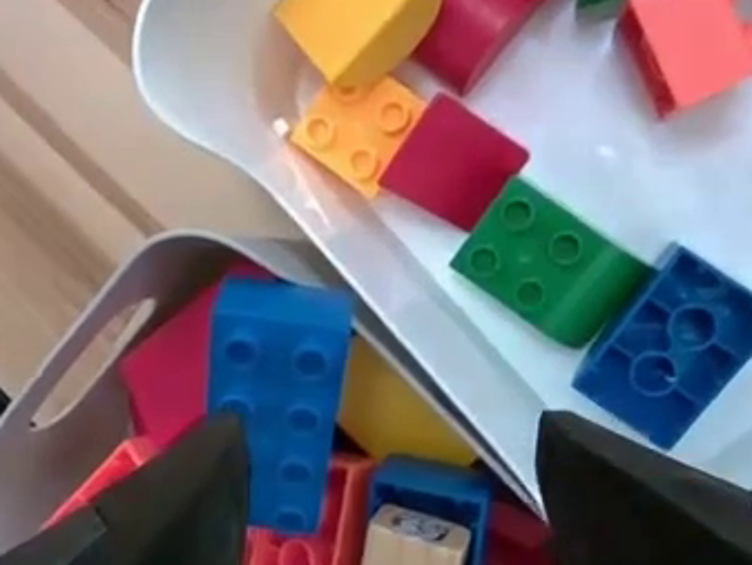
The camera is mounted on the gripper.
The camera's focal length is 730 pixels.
**Question:** Give the two-axis move, ignoring depth, that centers the gripper on the wooden block @ (413, 557). (Unit: m)
**Answer:** Move 0.008 m to the right and 0.068 m down to align with the wooden block @ (413, 557).

**Question:** Give the two-axis move, ignoring depth, that centers the gripper on the blue brick @ (425, 485). (Unit: m)
**Answer:** Move 0.012 m to the right and 0.057 m down to align with the blue brick @ (425, 485).

**Question:** How far forward is the wooden block @ (413, 557), measured from the fingertips along where the gripper points (m)?
**Answer:** The wooden block @ (413, 557) is 0.059 m ahead.

**Question:** How big is the gap between the gripper tips and the blue block @ (668, 356) (m)?
**Answer:** It measures 0.120 m.

**Question:** What's the distance from my viewpoint to the blue brick @ (425, 485) (m)?
**Answer:** That's 0.200 m.

